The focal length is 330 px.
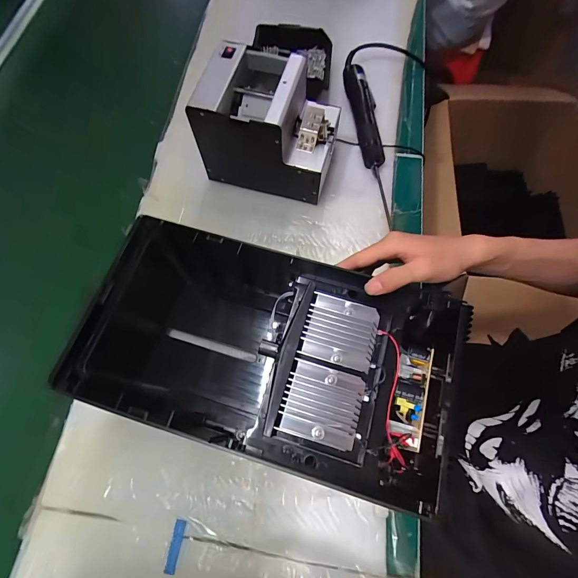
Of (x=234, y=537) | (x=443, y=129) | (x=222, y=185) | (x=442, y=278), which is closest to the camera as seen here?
(x=442, y=278)

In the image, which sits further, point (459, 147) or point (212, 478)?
point (459, 147)

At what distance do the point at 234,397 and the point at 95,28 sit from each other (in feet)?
4.473

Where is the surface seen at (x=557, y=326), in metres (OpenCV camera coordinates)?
(0.621, 0.087, 0.776)

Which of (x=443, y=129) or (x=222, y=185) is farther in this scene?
(x=443, y=129)

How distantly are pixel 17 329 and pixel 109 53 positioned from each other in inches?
43.10

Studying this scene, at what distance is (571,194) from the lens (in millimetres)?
1297

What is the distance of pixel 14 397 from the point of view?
588 millimetres

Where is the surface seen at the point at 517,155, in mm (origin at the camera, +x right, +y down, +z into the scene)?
(819, -480, 1202)

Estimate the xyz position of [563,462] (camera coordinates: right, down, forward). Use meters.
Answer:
(0.202, 0.128, 0.247)

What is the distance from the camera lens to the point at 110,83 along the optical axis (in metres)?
1.307

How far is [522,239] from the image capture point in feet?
1.175

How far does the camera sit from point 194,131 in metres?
0.445

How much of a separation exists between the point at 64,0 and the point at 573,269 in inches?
60.63

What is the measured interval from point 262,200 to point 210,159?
0.318 feet

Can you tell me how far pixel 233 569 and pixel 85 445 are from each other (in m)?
0.218

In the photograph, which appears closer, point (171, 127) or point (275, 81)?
point (275, 81)

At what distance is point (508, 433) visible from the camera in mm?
315

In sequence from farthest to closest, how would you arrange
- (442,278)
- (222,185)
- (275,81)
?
(222,185)
(275,81)
(442,278)

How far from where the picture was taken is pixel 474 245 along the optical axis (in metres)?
0.341

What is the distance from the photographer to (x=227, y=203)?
54.7 cm

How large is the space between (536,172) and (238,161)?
4.218ft

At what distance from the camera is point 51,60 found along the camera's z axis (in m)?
1.280
